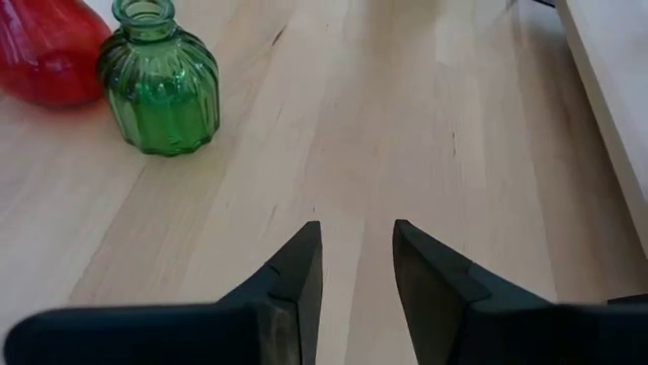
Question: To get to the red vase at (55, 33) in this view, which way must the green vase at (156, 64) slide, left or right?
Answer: left

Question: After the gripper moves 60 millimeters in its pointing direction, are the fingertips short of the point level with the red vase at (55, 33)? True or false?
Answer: true

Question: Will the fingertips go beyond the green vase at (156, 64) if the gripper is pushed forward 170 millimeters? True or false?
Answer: true

